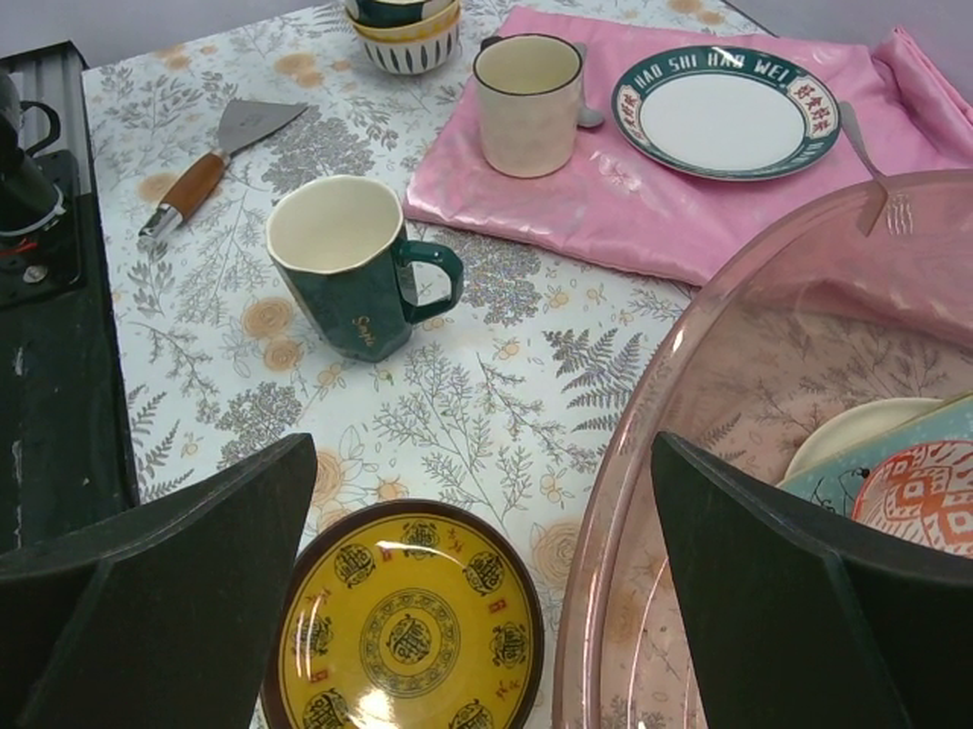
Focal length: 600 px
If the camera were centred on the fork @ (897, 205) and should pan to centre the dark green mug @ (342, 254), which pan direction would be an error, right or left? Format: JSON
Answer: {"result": "right"}
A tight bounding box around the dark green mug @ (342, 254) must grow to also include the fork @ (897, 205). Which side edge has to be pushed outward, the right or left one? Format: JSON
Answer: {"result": "right"}
